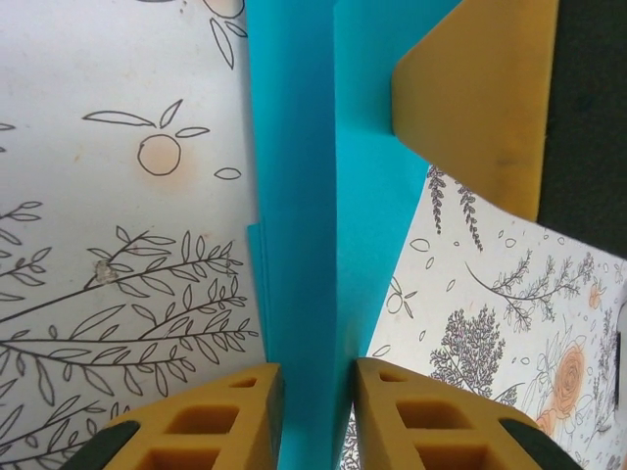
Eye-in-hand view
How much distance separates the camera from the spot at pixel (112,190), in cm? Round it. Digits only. 7
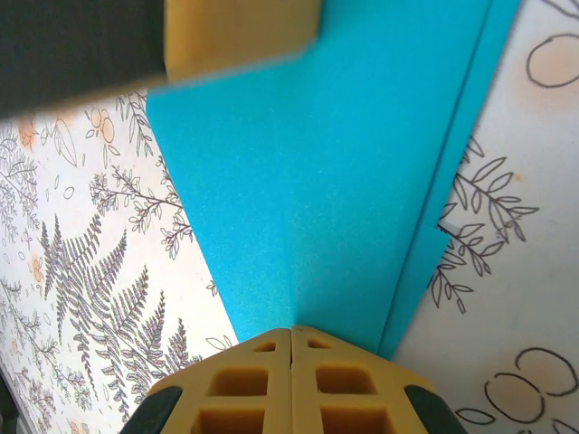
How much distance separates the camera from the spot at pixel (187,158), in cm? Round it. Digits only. 11
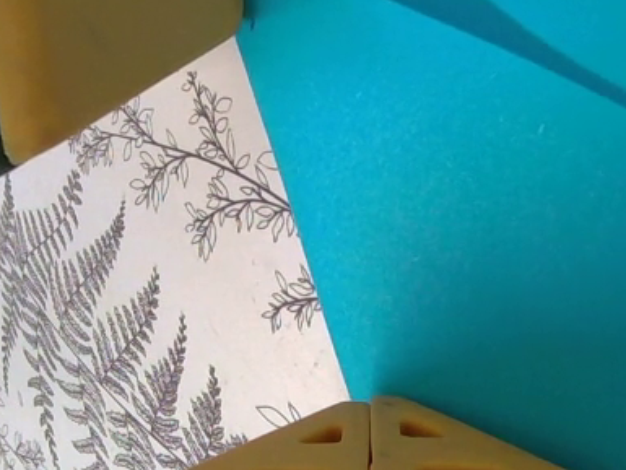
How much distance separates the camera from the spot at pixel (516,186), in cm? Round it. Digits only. 7
